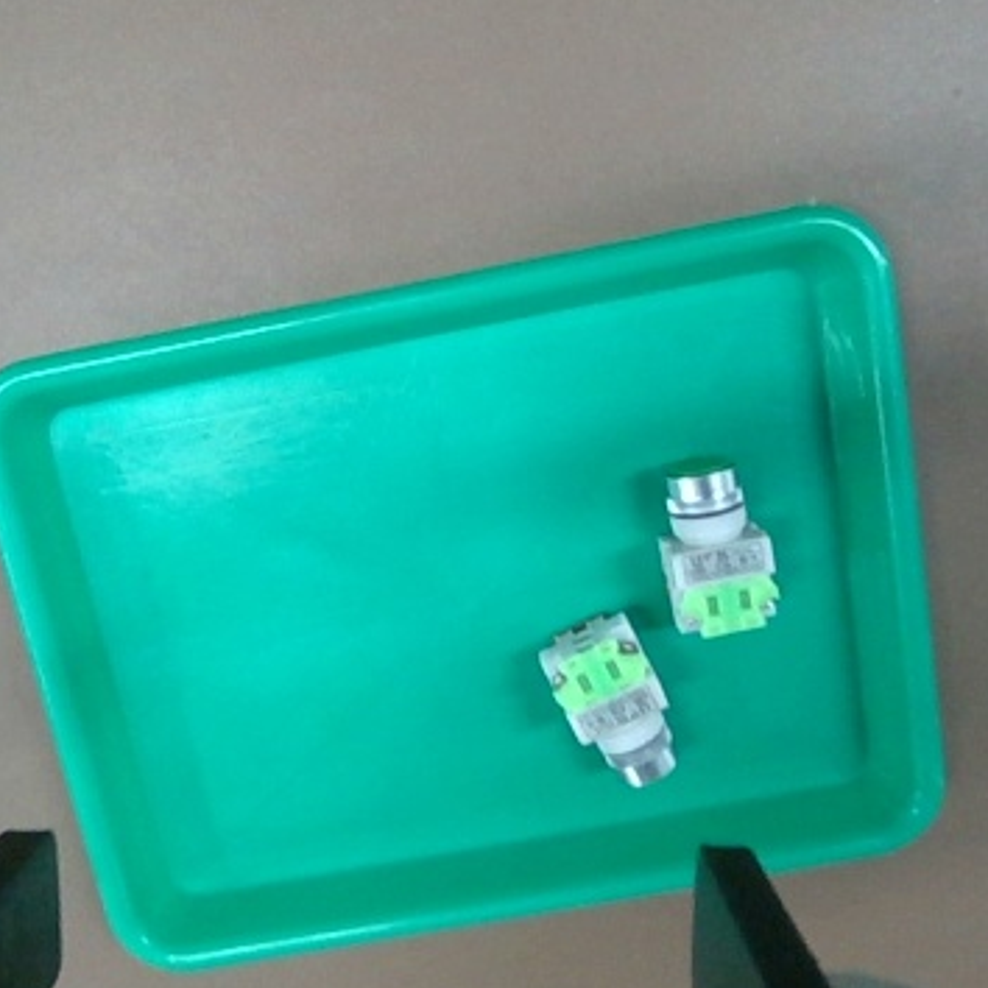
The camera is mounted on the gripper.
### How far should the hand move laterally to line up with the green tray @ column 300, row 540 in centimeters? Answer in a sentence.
In the left-right direction, the green tray is displaced from the claw by 4.8 cm to the left.

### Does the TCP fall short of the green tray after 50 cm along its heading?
no

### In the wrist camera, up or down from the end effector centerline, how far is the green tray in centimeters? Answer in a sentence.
The TCP, moving up or down in the tool frame to center on the green tray, needs to go 2.3 cm up.

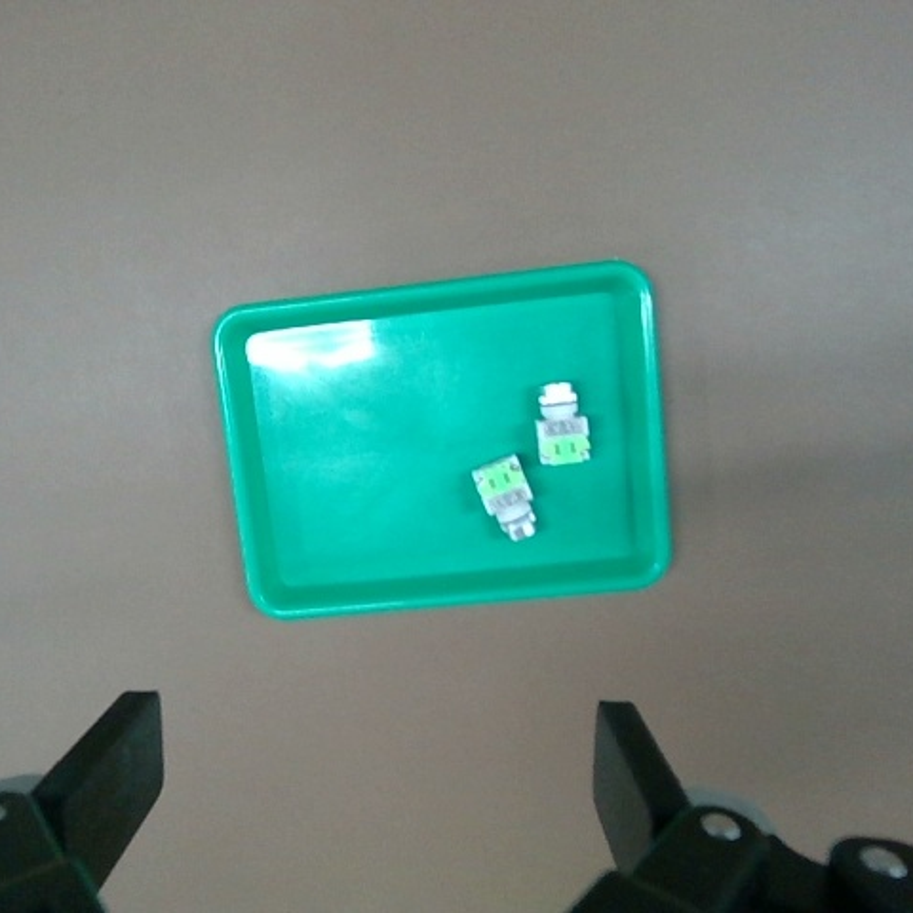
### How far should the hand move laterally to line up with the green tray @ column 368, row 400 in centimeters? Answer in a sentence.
In the left-right direction, the green tray is displaced from the claw by 3.7 cm to the left.

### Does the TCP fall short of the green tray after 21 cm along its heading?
yes

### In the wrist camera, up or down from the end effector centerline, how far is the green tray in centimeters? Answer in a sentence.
The TCP, moving up or down in the tool frame to center on the green tray, needs to go 7.6 cm up.

